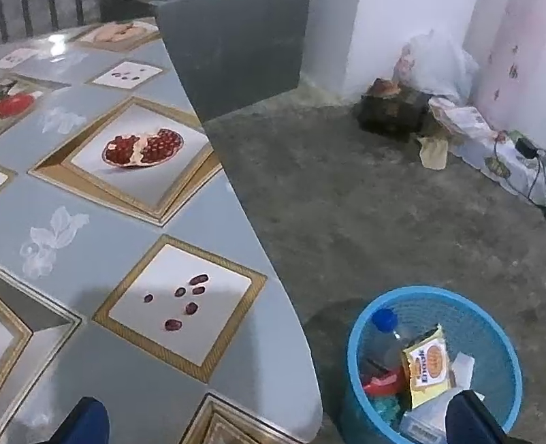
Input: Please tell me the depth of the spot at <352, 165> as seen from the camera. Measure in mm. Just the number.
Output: 1145
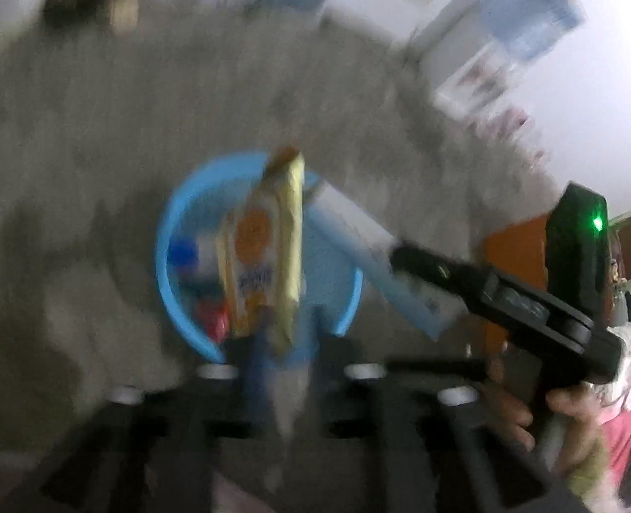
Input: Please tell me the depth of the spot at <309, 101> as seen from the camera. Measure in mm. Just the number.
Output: 716
